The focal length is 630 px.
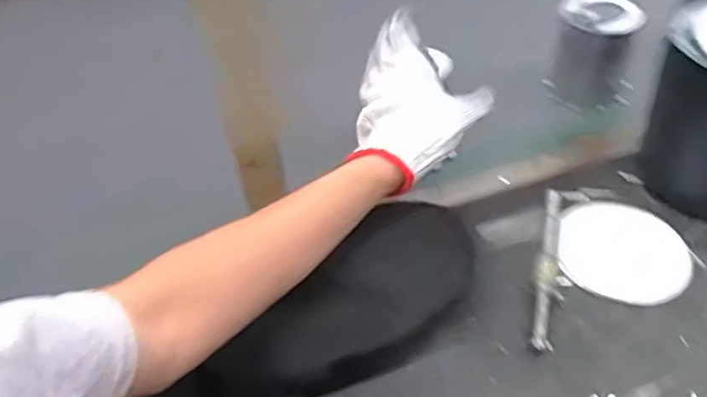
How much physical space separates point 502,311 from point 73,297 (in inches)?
14.80

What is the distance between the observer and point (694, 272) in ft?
1.95

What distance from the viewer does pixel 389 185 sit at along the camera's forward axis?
52.2 centimetres

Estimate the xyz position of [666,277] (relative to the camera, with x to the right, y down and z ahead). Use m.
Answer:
(0.294, 0.074, 0.593)

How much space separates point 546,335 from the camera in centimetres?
55.5

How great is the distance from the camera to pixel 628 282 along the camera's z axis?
0.59m

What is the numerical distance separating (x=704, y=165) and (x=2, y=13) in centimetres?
125.2

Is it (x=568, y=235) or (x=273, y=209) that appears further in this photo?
(x=568, y=235)

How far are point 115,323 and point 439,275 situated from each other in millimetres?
314

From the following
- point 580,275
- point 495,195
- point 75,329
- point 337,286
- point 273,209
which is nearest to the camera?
point 75,329

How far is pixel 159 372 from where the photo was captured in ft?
1.35

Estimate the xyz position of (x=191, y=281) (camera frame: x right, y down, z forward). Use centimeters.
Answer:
(-11.2, 5.8, 43.6)

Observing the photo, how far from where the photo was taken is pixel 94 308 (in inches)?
14.38

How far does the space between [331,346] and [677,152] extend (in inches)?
16.13

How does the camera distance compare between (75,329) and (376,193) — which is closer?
(75,329)

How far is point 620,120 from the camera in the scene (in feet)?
2.65

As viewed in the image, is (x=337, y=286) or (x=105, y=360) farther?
(x=337, y=286)

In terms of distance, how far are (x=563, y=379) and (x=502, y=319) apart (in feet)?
0.24

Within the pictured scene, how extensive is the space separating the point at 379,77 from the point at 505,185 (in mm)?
216

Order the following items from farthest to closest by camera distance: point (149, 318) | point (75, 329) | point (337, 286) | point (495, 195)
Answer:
point (495, 195) → point (337, 286) → point (149, 318) → point (75, 329)

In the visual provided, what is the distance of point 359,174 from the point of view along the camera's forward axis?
511 millimetres

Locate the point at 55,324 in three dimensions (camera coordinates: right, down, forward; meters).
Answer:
(-0.160, 0.068, 0.335)

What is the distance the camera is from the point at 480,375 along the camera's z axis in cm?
54.3
